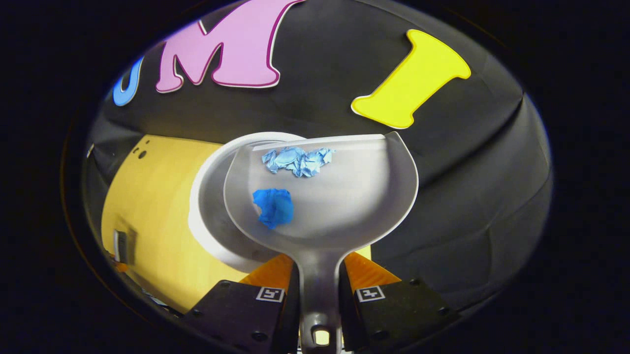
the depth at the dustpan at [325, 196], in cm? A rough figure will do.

18 centimetres, roughly.

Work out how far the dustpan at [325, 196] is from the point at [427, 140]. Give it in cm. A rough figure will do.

37 centimetres

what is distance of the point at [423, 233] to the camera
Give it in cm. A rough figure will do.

It's about 45 centimetres away.

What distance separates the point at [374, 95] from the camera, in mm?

I'd say 251 millimetres.

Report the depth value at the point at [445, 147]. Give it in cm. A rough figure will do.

It's 35 centimetres away.

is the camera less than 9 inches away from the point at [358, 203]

yes

